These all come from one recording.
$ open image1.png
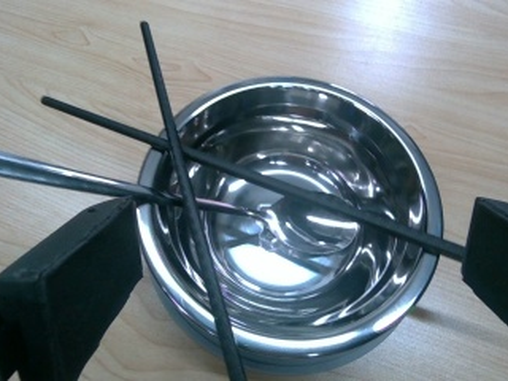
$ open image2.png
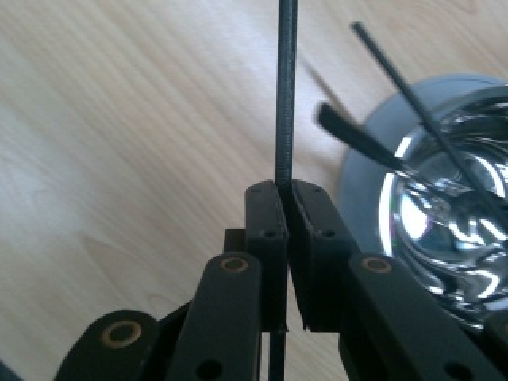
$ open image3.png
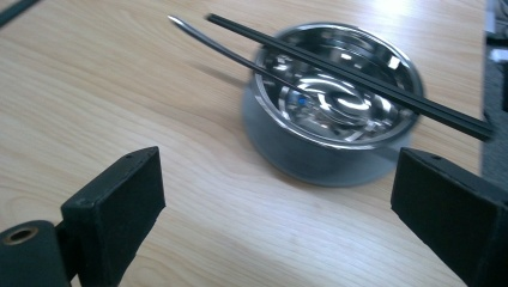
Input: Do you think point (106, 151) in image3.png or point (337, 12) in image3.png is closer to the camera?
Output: Point (106, 151) in image3.png is the nearer one.
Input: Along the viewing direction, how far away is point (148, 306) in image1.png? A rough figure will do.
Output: That's 18 centimetres.
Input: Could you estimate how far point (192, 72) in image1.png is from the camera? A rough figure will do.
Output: Roughly 25 centimetres.
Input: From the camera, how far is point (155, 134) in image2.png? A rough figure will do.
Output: Roughly 22 centimetres from the viewpoint.
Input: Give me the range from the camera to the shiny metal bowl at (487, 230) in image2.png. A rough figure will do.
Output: The depth is 22 centimetres.
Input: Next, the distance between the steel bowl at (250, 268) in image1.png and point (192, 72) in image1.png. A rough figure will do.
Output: Approximately 15 centimetres.
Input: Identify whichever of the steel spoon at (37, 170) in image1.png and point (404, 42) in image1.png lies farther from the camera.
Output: I'd go with point (404, 42) in image1.png.
